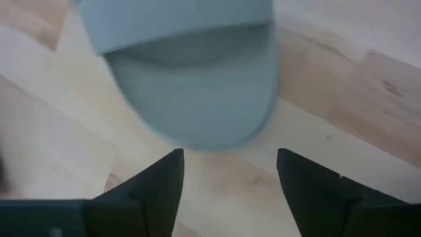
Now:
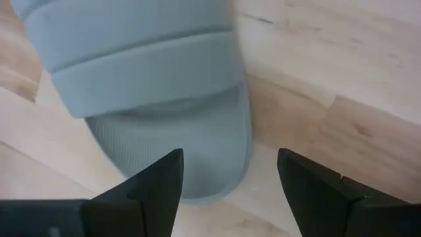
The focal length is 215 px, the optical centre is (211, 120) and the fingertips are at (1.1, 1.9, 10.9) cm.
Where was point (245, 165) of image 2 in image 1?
[264, 120]
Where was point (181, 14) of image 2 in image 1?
out of view
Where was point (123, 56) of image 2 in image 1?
out of view
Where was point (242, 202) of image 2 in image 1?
[255, 158]
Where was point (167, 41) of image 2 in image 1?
out of view
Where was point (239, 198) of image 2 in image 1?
[253, 154]
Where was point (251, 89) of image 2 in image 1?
[279, 41]
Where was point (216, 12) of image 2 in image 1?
out of view
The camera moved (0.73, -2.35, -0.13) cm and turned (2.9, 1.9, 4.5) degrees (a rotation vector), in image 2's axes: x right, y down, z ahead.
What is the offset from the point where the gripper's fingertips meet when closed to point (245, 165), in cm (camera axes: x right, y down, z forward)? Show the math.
Match in image 1: (264, 120)
Lens distortion: small
Without the rotation = (264, 120) rotated by (-2.9, -1.9, -4.5) degrees = (257, 127)
Parallax in y = 127 - 165 = -38 px
Pixels from centre = 127 - 120 = 7 px
Depth = (focal length × move down - pixels from centre × move ahead) / parallax = (215 × (-2.35) - 7 × (-0.13)) / (-38) = (-505.25 - (-0.91)) / (-38) = -504.34 / (-38) = 13.3 cm
Right of the camera = (x - centre x) × depth / focal length = (245 - 211) × 13.3 / 215 = 2.1 cm
Down from the camera = (y - centre y) × depth / focal length = (165 - 120) × 13.3 / 215 = 2.8 cm
From the fingertips = (right, down, depth) - fingertips = (2.1, 2.8, 13.3) - (1.1, 1.9, 10.9) = (1.0, 0.9, 2.4) cm
Would closing now pinch that exact spot? no
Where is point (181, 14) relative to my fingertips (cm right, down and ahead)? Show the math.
Match in image 1: out of view, so can't triangulate
Depth by eye ≈ 11.2 cm
Right of the camera = (x - centre x) × depth / focal length = (181 - 211) × 11.2 / 215 = -1.6 cm
Down from the camera = (y - centre y) × depth / focal length = (14 - 120) × 11.2 / 215 = -5.5 cm
From the fingertips = (right, down, depth) - fingertips = (-1.6, -5.5, 11.2) - (1.1, 1.9, 10.9) = (-2.7, -7.4, 0.3) cm
Would closing now pinch that exact spot? no
